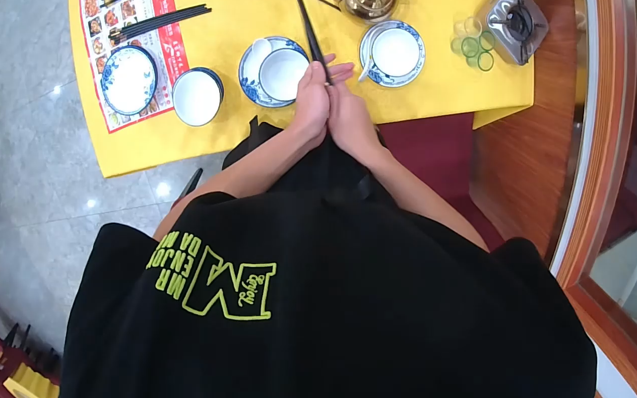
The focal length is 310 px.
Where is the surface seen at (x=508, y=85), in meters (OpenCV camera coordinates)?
(0.533, -0.315, 0.711)

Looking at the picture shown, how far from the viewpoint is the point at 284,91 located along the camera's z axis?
2.187ft

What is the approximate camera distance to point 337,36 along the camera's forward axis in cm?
63.7

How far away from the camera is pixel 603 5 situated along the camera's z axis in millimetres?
359

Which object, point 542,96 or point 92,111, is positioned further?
point 542,96

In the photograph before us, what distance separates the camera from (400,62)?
2.073 ft

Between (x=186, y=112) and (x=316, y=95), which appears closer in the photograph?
(x=316, y=95)

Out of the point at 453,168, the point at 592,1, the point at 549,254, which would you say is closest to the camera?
the point at 592,1

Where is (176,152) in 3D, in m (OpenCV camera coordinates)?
(-0.373, -0.113, 0.741)

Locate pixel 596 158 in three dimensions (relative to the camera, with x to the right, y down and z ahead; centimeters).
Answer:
(69.2, -8.2, 53.5)

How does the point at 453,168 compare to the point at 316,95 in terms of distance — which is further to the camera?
the point at 453,168

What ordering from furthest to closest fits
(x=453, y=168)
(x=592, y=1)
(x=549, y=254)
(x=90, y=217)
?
(x=90, y=217)
(x=453, y=168)
(x=549, y=254)
(x=592, y=1)

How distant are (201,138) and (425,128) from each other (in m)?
0.84

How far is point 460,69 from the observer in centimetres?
67.8

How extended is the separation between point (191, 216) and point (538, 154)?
0.95 metres

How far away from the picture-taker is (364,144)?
18.12 inches

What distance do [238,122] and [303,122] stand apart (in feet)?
1.06

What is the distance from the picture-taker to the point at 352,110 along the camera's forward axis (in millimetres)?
470

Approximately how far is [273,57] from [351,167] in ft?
1.11

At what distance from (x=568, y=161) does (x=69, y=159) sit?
2408 mm

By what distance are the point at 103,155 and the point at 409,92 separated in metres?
0.85

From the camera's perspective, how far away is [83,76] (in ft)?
1.99

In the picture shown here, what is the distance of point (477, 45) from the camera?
621 mm
